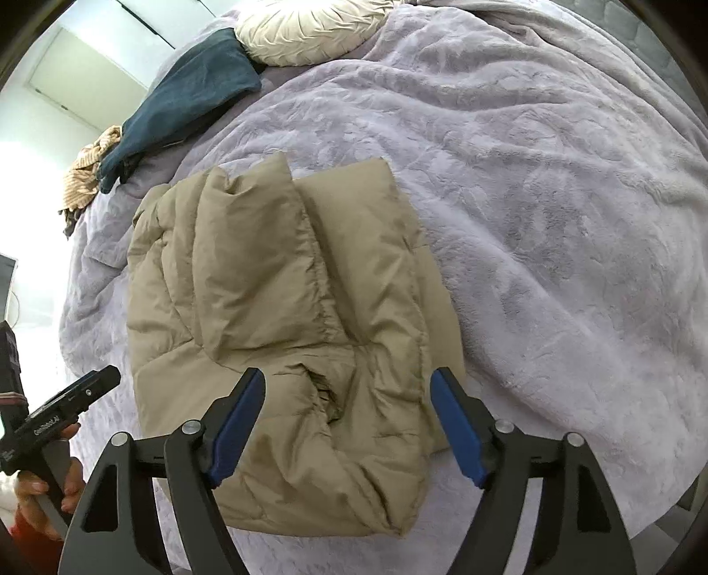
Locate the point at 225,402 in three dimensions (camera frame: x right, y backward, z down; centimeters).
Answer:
(-4.2, -8.3, 3.6)

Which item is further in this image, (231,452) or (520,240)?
(520,240)

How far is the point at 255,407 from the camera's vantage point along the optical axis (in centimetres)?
9.6

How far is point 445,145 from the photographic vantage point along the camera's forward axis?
230 mm

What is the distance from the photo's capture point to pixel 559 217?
5.81 inches

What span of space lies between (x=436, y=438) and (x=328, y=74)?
48.2 centimetres

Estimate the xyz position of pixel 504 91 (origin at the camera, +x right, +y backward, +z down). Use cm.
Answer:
(15.6, -17.3, -20.6)

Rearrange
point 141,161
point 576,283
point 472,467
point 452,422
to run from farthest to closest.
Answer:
point 141,161 > point 576,283 > point 452,422 > point 472,467

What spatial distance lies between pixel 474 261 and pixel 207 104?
52.9 centimetres

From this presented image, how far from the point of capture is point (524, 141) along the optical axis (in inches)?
6.58

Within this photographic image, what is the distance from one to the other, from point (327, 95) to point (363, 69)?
0.222 ft

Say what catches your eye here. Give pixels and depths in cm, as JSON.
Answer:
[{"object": "folded tan puffer jacket", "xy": [283, 319], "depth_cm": 16.5}]

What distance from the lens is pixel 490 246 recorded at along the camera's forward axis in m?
0.19

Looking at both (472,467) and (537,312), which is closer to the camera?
(472,467)

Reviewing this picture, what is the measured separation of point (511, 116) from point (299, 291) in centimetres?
24.6

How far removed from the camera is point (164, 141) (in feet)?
1.28

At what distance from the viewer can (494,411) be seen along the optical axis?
159 mm

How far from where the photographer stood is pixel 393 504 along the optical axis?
115mm
